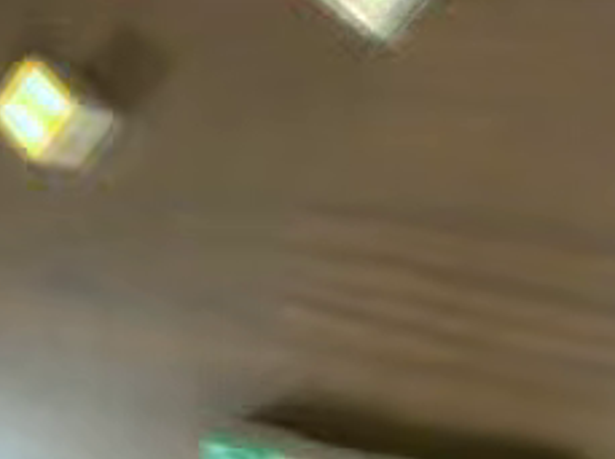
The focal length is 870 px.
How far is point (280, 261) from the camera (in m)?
0.34
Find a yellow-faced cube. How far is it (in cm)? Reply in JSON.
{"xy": [49, 116], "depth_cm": 34.4}
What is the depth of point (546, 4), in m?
0.30
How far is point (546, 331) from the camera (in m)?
0.31
